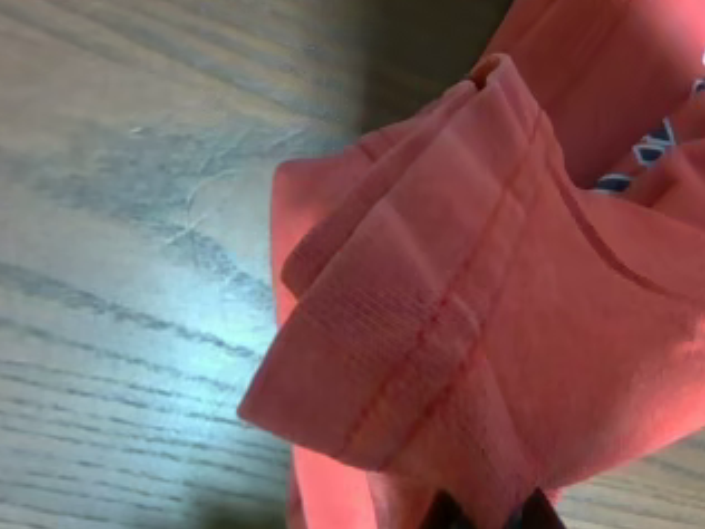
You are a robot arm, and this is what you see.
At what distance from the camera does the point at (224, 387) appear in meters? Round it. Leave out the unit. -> 0.25
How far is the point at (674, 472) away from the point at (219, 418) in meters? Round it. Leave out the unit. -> 0.17
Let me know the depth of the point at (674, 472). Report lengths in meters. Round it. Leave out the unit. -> 0.26
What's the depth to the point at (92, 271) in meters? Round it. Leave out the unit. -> 0.25
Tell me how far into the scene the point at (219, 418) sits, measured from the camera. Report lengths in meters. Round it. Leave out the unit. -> 0.26
